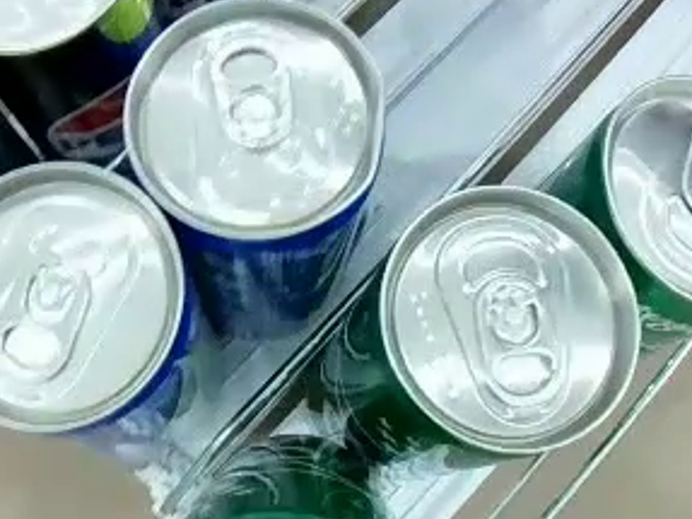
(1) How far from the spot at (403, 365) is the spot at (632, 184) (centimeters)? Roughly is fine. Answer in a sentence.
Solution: My estimate is 6 cm.
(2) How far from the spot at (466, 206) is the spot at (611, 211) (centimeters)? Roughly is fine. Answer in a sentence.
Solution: My estimate is 3 cm.
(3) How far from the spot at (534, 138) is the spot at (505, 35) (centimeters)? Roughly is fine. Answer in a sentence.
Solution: My estimate is 4 cm.
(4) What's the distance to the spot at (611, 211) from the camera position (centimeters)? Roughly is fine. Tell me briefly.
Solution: Roughly 17 cm.
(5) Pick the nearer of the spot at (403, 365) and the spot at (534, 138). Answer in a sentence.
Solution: That's the spot at (403, 365).
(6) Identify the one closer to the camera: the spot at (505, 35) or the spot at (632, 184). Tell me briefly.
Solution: Should be the spot at (632, 184).
